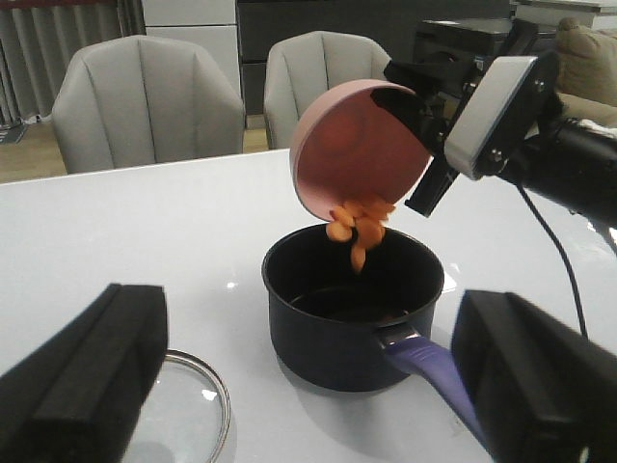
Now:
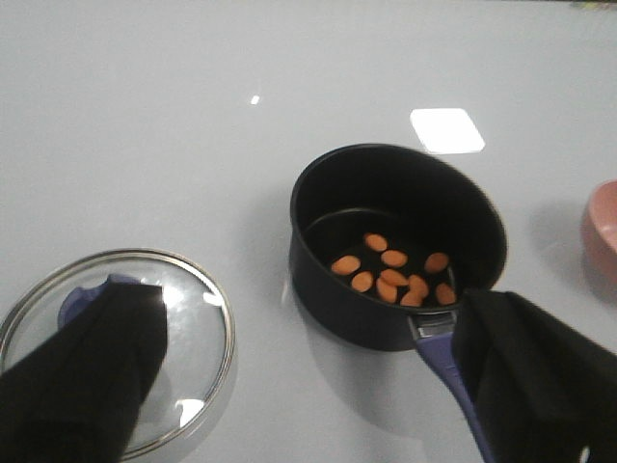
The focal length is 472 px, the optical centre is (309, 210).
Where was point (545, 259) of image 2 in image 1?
hidden
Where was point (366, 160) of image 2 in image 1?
[322, 241]
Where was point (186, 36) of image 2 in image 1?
[163, 197]
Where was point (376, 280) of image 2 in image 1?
hidden
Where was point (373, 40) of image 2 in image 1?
hidden
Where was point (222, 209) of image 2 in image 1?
[206, 311]
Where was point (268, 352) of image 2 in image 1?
[263, 414]
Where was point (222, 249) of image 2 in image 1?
[210, 340]
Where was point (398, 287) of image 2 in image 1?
hidden
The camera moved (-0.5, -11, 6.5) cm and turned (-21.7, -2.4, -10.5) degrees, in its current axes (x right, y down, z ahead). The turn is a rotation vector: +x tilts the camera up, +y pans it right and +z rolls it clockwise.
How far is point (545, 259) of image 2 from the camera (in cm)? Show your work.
Match in image 1: hidden, so can't triangulate
Depth by eye ~ 47.3 cm
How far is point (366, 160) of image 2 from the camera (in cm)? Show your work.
Match in image 1: (322, 241)
Lens distortion: small
Without the rotation = (322, 241) rotated by (21.7, 2.4, 10.5) degrees = (354, 62)
Shift in y = 62 - 160 = -98 px
Pixels from centre = 62 - 210 = -148 px
Depth = (focal length * move down - pixels from centre * move ahead) / shift = (472 * (-11) - (-148) * 6.5) / (-98) = (-5192 - (-962)) / (-98) = -4230 / (-98) = 43.2 cm
